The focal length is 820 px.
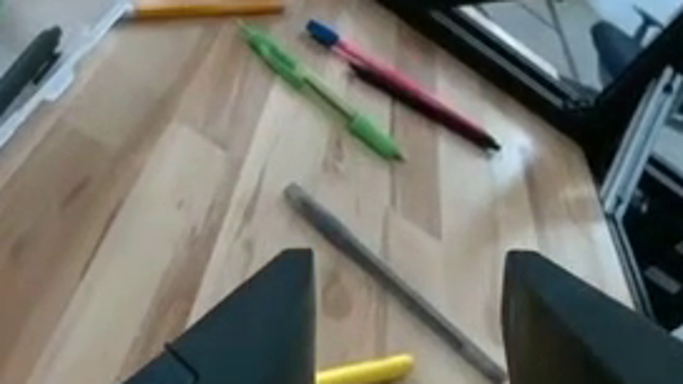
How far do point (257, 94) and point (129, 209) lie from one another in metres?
0.16

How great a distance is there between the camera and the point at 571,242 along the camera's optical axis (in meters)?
0.62

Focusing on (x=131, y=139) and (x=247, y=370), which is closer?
(x=247, y=370)

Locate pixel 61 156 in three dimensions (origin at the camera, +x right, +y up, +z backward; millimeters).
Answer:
(-120, 15, -349)

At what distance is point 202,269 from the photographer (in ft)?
1.16

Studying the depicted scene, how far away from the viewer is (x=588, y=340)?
79mm

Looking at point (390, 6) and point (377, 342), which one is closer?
point (377, 342)

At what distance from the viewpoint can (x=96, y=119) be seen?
38.2cm

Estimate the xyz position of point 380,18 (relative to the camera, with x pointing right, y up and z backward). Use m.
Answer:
(0.034, 0.154, -0.716)

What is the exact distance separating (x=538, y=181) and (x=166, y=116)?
0.36 meters

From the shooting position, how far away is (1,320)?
277 millimetres

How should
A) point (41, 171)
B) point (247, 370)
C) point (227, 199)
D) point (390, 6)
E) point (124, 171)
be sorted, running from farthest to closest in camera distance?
point (390, 6)
point (227, 199)
point (124, 171)
point (41, 171)
point (247, 370)

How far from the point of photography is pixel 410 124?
0.59 m

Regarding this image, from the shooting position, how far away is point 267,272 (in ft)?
0.32

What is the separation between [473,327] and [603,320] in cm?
37.9

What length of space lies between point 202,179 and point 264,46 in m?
0.16

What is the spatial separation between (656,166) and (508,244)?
0.37 meters

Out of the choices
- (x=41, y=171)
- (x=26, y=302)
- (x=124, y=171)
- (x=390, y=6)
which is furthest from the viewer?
(x=390, y=6)

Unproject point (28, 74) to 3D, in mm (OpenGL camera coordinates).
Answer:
(-138, 52, -358)

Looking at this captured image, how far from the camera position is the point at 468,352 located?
1.401 feet

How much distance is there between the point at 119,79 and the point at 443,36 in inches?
16.27

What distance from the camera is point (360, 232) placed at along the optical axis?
0.45 meters

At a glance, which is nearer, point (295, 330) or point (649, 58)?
point (295, 330)
